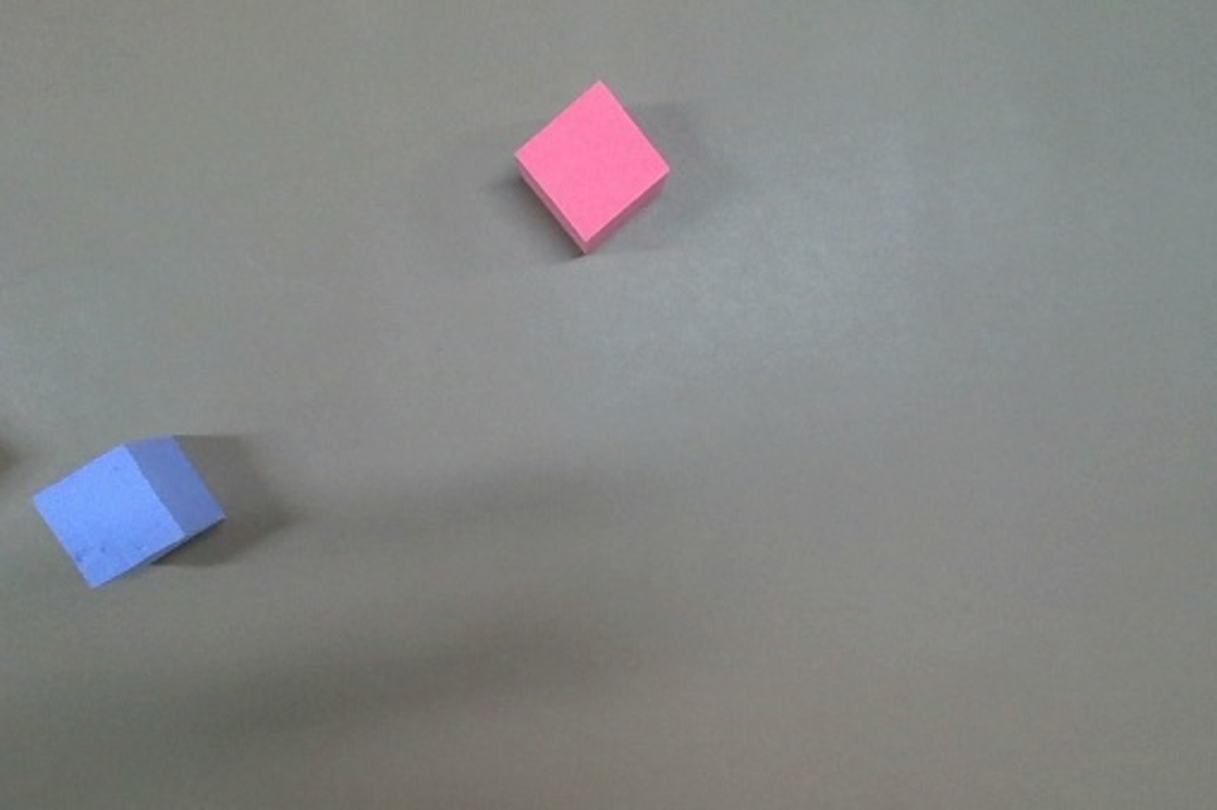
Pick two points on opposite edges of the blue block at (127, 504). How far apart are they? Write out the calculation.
Real size ≈ 6.2 cm
Edges: (99, 457), (158, 558)
Size in pixels = sqrt((158 - 99)^2 + (558 - 457)^2) = 117 px
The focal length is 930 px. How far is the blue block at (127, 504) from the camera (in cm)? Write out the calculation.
Distance from the camera = focal length * real size / size in pixels = 930 * 6.2 / 117 = 49.3 cm
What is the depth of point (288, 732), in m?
0.59
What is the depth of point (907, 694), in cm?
60.2
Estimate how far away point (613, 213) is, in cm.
49.6
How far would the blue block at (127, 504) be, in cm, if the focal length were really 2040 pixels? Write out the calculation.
Distance from the camera = focal length * real size / size in pixels = 2040 * 6.2 / 117 = 108.1 cm
